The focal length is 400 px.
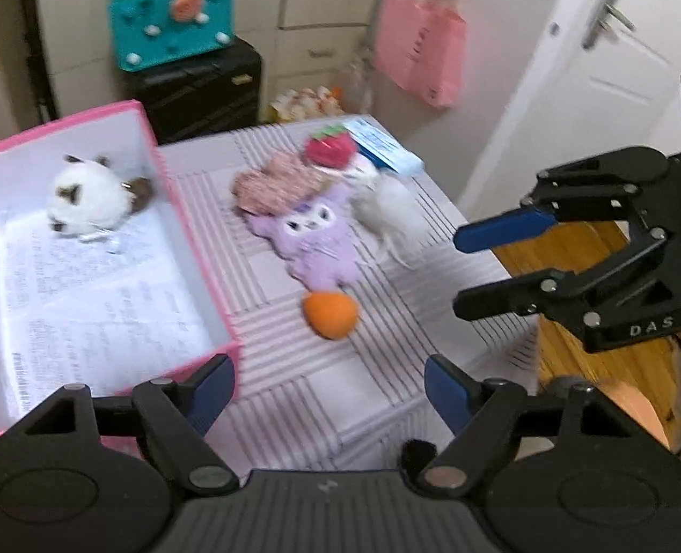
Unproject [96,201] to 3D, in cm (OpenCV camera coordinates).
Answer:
(-22.3, -6.8, 31.3)

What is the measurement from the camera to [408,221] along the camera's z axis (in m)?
0.390

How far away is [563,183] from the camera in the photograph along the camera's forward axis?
19.8 centimetres

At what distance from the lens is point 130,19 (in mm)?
629

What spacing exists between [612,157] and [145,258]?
38.2 cm

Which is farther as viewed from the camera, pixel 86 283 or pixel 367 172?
pixel 367 172

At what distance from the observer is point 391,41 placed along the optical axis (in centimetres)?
101.0

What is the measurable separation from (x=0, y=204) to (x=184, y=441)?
1.347 ft

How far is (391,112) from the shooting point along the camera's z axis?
123.5 cm

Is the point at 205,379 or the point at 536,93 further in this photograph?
the point at 536,93

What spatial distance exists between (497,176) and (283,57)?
0.757 meters

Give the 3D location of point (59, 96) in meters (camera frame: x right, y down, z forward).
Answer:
(-0.738, -0.477, 0.785)

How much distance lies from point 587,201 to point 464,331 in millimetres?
223

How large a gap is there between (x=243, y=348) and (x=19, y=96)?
1.179 meters

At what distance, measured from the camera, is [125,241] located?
1.153 feet

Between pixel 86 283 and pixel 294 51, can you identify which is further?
pixel 294 51

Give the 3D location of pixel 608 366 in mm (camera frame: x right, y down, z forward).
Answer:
(979, 330, 1194)

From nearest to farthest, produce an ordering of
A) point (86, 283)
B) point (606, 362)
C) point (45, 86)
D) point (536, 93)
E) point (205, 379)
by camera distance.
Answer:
point (205, 379) < point (86, 283) < point (536, 93) < point (45, 86) < point (606, 362)

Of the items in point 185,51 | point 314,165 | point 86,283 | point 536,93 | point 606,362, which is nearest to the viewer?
point 86,283

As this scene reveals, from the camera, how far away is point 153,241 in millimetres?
359

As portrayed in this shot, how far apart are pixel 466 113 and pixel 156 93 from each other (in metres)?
0.785

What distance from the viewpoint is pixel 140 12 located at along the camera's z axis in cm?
62.8

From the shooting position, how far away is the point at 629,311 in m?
0.126
